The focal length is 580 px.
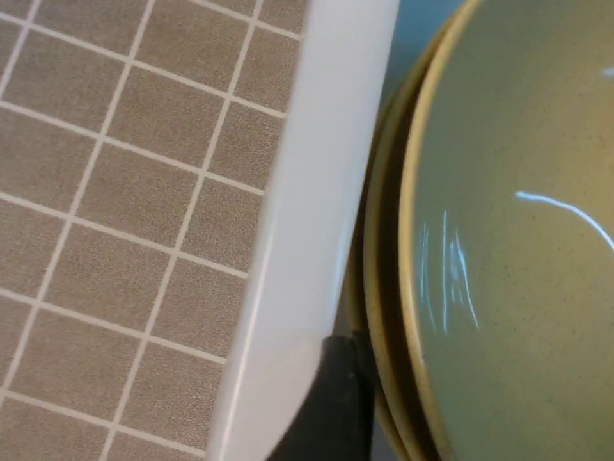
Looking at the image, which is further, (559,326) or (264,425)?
(559,326)

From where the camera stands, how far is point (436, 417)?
4.32 inches

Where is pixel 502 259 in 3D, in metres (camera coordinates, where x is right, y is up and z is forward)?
(0.059, -0.009, 0.177)

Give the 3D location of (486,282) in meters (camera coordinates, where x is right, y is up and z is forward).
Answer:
(0.053, -0.015, 0.173)

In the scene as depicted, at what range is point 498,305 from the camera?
0.570 ft

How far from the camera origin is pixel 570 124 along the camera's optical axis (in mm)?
187

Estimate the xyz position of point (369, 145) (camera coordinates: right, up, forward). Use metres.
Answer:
(0.015, 0.020, 0.135)

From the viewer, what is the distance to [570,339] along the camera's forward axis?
181 mm

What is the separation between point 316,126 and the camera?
0.13m

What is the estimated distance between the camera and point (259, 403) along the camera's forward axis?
0.12m

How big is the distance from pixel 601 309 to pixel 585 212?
0.103 feet

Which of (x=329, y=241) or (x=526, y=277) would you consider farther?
(x=526, y=277)

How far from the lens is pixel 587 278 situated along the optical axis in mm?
188

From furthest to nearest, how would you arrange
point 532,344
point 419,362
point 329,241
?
point 532,344, point 329,241, point 419,362

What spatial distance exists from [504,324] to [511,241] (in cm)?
2.6

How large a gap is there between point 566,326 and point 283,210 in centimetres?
10.7

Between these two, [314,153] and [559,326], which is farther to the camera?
[559,326]

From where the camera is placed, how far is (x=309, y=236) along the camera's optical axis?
0.418 feet

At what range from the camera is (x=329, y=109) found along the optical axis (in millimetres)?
133

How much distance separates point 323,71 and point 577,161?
0.10m

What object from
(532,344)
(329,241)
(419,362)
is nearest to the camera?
(419,362)
